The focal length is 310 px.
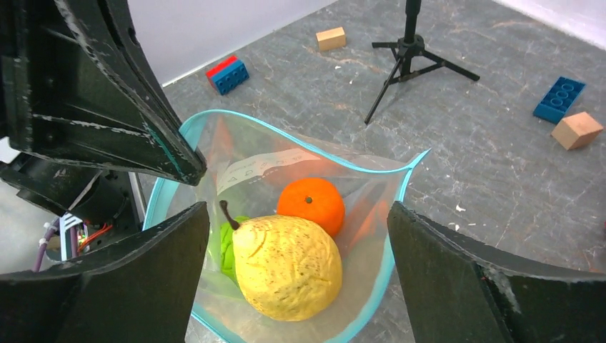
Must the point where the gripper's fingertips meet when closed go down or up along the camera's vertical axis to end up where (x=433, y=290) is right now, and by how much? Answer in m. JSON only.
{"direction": "down", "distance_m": 0.021}

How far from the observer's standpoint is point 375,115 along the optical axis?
47.1 centimetres

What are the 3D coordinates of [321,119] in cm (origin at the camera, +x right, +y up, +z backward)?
(3.1, 8.3, -48.6)

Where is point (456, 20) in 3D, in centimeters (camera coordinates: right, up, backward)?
(28.2, 27.7, -55.8)

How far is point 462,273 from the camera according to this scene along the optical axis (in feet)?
0.264

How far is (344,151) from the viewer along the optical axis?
43.0 cm

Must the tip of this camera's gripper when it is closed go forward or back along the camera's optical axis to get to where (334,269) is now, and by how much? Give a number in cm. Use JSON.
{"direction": "forward", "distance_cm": 6.2}

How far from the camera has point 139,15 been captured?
57.5 cm

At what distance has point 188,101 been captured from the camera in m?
0.570

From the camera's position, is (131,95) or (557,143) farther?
(557,143)

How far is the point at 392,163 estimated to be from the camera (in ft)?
1.350

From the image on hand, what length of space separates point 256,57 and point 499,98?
425 mm

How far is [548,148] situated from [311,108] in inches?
12.86

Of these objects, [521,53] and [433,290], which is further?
[521,53]

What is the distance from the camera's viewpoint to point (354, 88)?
50.9cm

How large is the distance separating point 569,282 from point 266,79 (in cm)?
55.8

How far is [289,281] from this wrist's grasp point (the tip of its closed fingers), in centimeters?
6.8

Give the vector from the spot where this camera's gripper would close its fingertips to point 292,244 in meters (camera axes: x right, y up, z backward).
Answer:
(-0.004, -0.030, -0.053)

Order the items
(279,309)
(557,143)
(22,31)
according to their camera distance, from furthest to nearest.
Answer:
(557,143) > (279,309) > (22,31)

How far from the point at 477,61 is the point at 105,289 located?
0.574 meters

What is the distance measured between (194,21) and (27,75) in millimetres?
578

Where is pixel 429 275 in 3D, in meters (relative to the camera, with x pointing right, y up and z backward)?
(0.042, -0.034, -0.101)

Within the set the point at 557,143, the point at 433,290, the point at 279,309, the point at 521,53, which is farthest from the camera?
the point at 521,53

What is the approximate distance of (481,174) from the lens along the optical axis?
1.270ft

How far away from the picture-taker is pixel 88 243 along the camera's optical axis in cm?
42.7

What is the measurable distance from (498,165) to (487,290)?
1.257 ft

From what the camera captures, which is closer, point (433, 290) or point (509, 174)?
point (433, 290)
